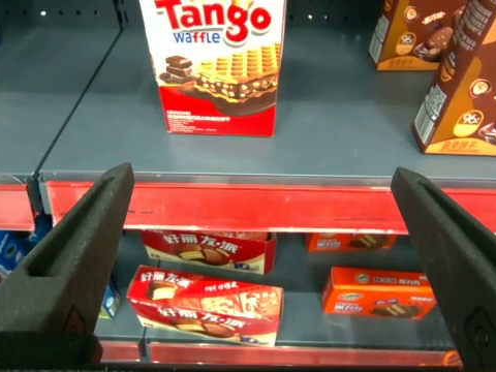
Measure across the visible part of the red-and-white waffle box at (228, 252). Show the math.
Actual size ≈ 26.6 cm
Endpoints: (147, 250), (275, 254)
Size in pixels = √((275 - 147)² + (254 - 250)²) = 128 px
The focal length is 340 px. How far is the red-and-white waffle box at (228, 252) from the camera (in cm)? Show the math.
Depth = focal length × actual size / size in pixels = 340 × 26.6 / 128 = 70.7 cm
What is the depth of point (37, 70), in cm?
40.6
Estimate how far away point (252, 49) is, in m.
0.277
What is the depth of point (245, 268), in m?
0.680
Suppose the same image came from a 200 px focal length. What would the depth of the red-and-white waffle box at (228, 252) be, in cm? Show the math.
Depth = focal length × actual size / size in pixels = 200 × 26.6 / 128 = 41.6 cm
